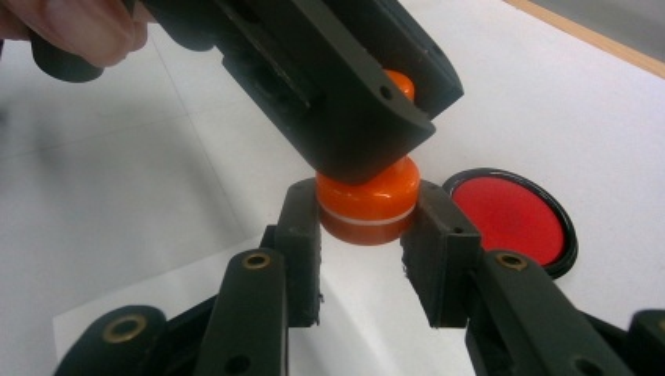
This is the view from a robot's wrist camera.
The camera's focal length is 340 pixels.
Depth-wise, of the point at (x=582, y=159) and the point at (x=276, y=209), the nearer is the point at (x=276, y=209).
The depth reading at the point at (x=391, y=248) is 166 millimeters.
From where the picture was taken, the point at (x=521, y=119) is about 247 millimeters away.
